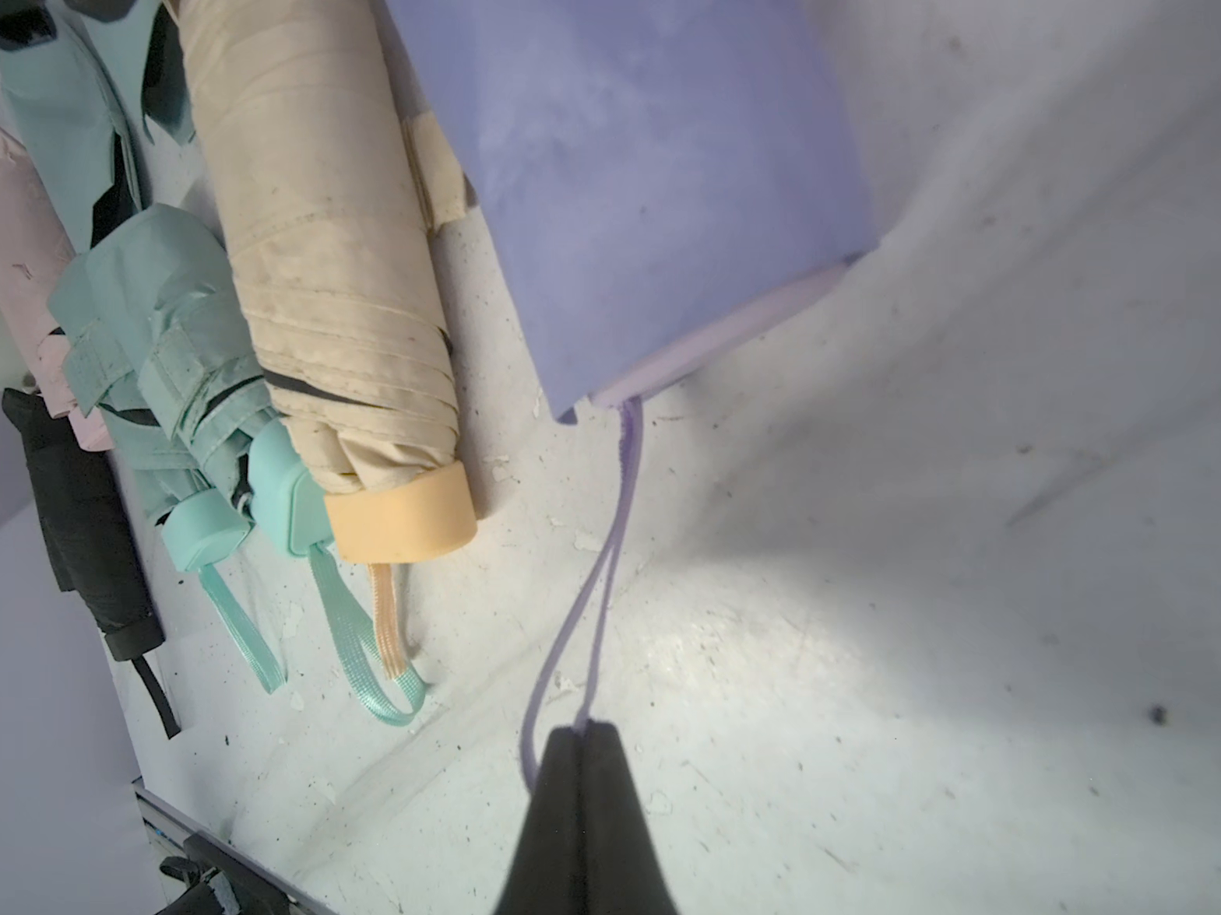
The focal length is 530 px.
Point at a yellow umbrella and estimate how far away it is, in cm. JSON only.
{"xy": [325, 267], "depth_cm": 13.9}
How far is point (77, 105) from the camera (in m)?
0.28
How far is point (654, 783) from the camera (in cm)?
15.1
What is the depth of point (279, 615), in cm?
27.9
